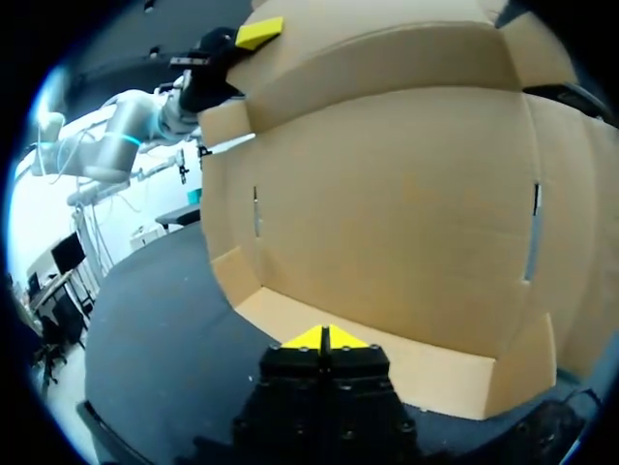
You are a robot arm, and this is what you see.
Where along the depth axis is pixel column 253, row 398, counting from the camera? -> about 5.6 cm
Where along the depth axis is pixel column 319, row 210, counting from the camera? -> about 12.4 cm
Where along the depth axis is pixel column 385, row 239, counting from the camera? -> about 10.1 cm
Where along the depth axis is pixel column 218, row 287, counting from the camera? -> about 19.2 cm
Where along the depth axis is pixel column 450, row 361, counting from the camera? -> about 8.2 cm
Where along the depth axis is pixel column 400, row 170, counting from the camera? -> about 8.5 cm
